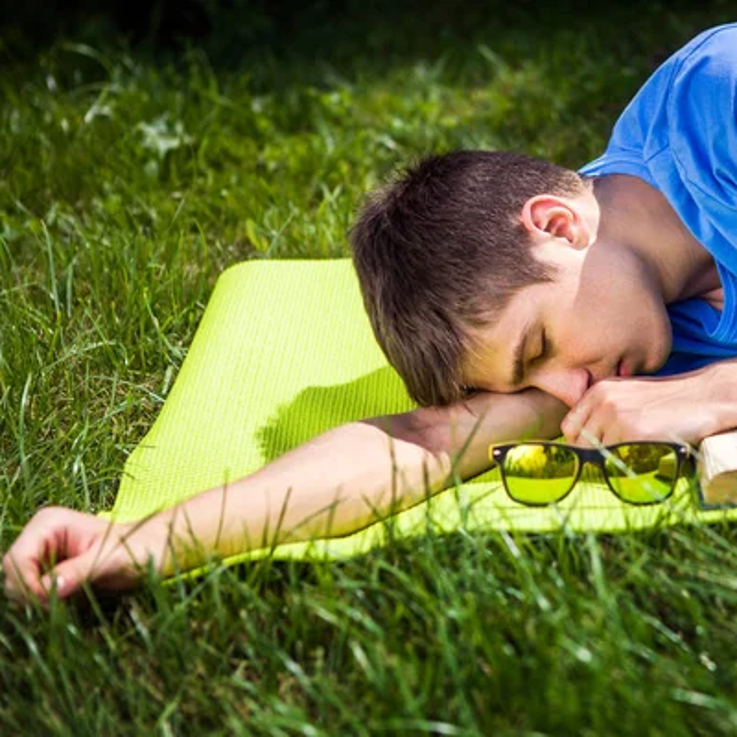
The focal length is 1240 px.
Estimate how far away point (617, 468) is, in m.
2.416
